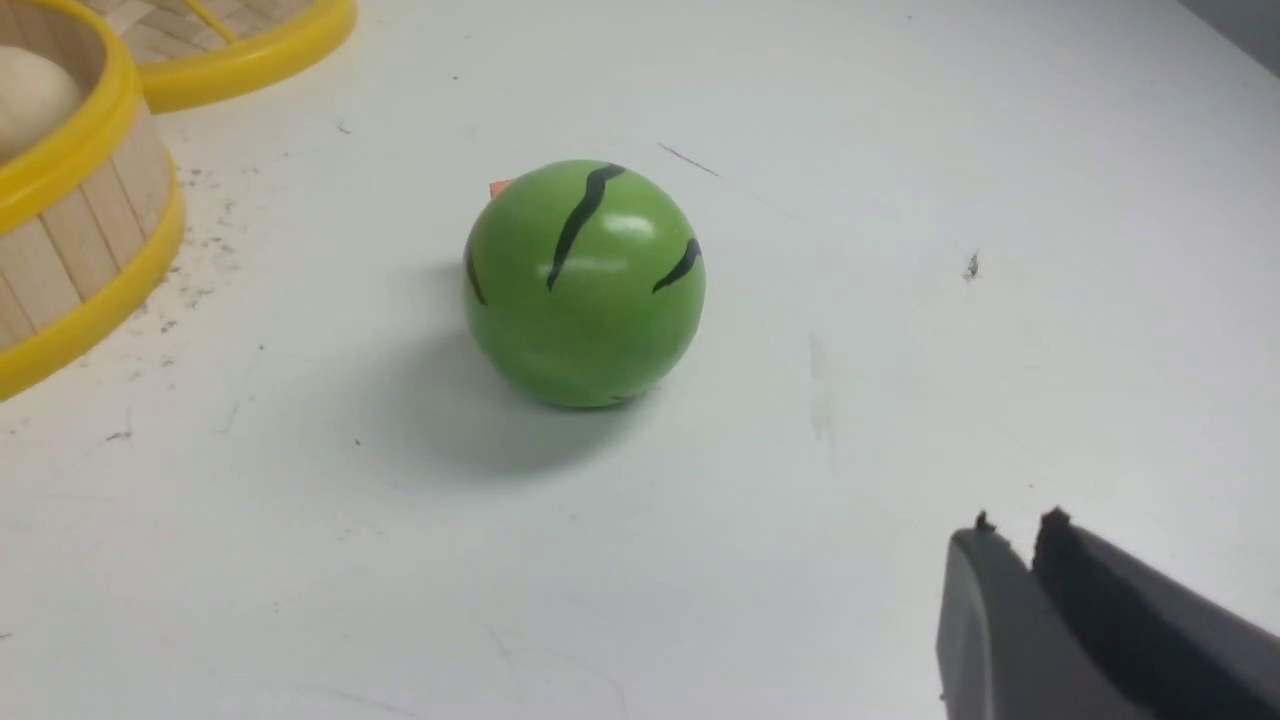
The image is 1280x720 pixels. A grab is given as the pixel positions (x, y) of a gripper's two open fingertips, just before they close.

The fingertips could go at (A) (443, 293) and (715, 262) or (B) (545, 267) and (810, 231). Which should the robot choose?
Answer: A

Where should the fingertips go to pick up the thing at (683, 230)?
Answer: [[435, 301], [724, 264]]

